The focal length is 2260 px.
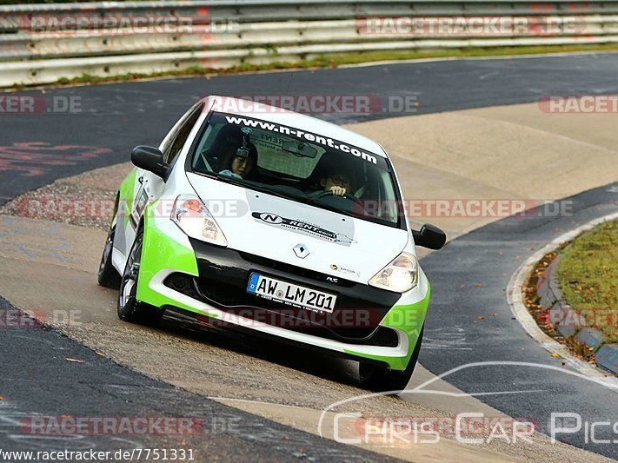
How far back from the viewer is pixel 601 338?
1905cm

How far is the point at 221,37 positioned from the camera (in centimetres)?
4222

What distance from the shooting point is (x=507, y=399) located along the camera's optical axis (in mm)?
16297

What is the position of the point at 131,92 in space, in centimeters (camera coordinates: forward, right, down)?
(3656, -286, -225)

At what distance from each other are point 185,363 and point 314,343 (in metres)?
1.04

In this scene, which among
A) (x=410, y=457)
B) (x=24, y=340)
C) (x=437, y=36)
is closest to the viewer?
(x=410, y=457)

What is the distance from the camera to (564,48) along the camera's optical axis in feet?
179

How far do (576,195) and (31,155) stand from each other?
8308mm

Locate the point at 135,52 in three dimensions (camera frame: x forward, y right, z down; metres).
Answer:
(39.87, -3.06, -3.16)

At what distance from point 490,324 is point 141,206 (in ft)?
18.7

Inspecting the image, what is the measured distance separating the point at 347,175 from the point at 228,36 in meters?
26.3

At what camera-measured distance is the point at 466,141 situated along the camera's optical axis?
3503 cm

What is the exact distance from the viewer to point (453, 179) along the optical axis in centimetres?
3133

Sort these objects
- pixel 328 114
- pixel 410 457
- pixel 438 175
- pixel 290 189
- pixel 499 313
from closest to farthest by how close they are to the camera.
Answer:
pixel 410 457
pixel 290 189
pixel 499 313
pixel 438 175
pixel 328 114

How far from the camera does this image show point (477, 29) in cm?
5166

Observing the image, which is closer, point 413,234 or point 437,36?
point 413,234

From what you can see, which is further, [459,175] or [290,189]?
[459,175]

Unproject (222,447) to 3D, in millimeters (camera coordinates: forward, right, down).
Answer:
(10266, -394, 982)

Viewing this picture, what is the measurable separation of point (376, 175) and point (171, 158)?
60.7 inches

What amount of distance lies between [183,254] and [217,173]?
1.80 meters

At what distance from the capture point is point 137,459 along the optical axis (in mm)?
9812

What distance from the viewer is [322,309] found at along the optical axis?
13.8 m
